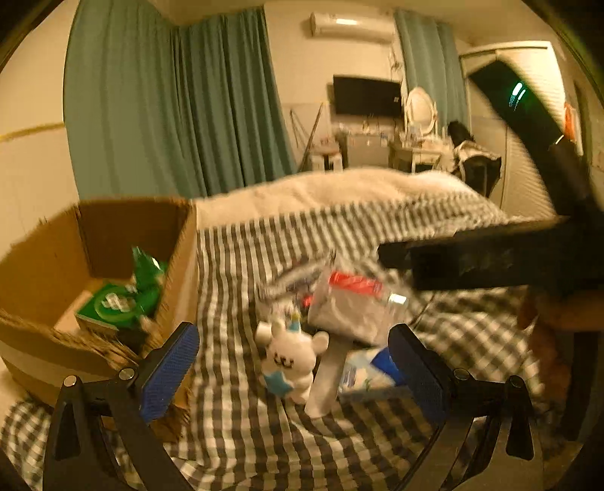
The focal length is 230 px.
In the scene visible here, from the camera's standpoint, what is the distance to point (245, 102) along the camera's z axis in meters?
1.882

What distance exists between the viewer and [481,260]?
0.230 ft

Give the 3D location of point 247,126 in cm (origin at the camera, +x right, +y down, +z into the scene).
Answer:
(-45.5, -131.2, 200.9)

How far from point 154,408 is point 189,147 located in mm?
2436

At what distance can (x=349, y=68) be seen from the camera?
1693 mm

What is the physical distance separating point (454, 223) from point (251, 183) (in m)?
2.198

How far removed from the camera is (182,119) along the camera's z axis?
1779 mm

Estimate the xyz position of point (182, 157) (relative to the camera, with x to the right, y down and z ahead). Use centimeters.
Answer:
(-95.0, -86.8, 169.6)

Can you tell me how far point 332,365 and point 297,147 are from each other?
2.258m

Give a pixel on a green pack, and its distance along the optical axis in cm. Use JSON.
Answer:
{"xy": [117, 306], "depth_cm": 18.7}

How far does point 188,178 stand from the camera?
6.048ft

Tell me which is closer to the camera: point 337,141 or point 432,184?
point 432,184

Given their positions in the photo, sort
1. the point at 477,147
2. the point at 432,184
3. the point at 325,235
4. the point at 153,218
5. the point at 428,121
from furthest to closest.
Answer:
the point at 428,121 → the point at 477,147 → the point at 432,184 → the point at 325,235 → the point at 153,218

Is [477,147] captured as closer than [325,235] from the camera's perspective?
No

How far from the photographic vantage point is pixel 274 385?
0.176 meters

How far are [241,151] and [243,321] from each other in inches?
87.68

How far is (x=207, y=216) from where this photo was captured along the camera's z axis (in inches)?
18.66

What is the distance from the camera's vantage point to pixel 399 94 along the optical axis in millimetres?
1781
